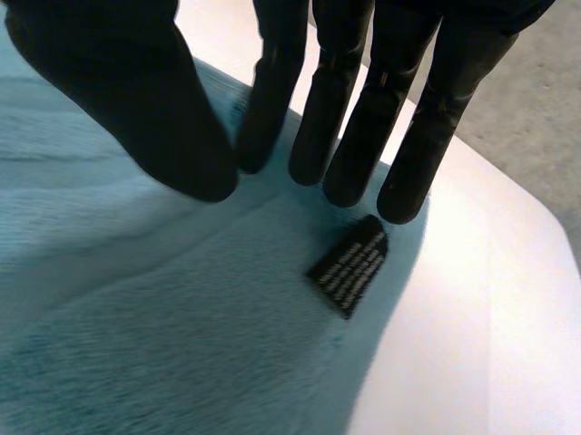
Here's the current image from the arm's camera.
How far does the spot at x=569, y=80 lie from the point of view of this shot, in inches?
approximately 17 inches
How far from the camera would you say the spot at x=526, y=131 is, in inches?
approximately 19 inches
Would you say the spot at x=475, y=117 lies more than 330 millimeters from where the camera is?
yes
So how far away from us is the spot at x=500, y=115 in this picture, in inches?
approximately 19 inches
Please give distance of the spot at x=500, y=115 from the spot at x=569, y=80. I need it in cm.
approximately 8 centimeters
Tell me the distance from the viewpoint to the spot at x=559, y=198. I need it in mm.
approximately 496 millimeters
